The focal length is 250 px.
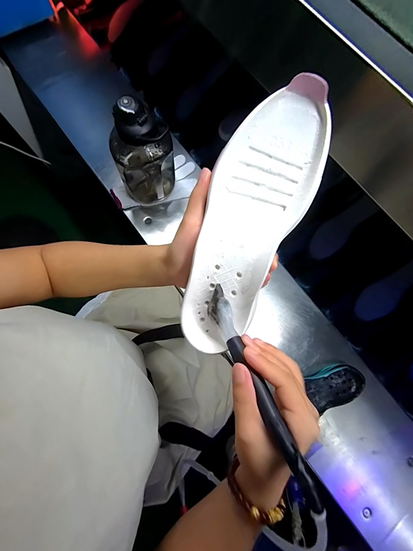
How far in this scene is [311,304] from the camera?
1.970ft

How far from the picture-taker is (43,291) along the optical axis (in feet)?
0.999

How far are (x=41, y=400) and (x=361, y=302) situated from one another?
695 mm

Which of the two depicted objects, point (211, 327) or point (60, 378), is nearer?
point (60, 378)

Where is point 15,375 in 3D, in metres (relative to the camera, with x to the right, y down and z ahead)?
(-0.131, 0.069, 0.170)

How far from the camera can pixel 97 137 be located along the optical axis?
68.2cm

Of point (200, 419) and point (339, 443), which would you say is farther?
point (339, 443)

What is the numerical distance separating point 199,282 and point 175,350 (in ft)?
1.004

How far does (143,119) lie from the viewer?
444 mm

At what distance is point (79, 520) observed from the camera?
6.29 inches

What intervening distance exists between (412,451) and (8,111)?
159.3 cm

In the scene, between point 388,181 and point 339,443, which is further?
point 388,181

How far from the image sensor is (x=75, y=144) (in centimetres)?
66.1

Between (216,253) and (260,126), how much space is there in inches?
4.53

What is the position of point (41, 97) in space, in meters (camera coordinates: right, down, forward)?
(-0.461, -0.497, 0.693)

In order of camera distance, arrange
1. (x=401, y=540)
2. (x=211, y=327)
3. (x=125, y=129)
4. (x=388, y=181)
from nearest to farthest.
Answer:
(x=211, y=327)
(x=125, y=129)
(x=401, y=540)
(x=388, y=181)

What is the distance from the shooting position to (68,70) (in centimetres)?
75.4

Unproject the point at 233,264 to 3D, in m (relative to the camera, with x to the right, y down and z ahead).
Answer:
(0.027, -0.011, 0.243)

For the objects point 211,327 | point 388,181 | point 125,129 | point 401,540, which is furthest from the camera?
point 388,181

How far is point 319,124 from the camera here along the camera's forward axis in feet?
0.658

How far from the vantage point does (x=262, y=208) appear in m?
0.233

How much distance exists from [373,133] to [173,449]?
836 millimetres

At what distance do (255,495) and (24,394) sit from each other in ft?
0.637
